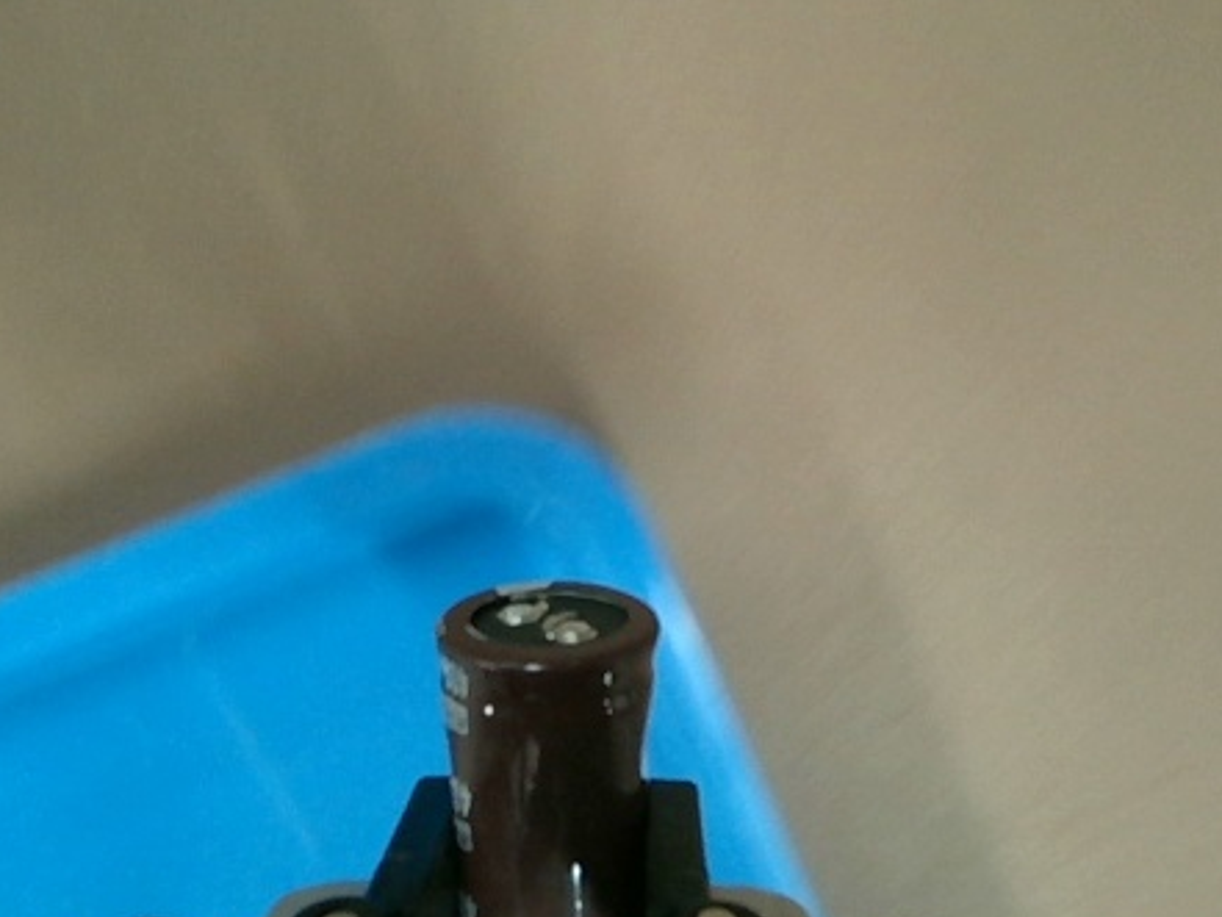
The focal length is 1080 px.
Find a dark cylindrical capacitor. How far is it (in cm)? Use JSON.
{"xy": [547, 663], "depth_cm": 12.9}
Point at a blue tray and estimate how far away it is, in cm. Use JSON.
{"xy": [178, 727], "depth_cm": 24.6}
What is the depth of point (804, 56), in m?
0.21
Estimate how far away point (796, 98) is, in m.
0.21
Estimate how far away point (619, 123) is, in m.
0.21
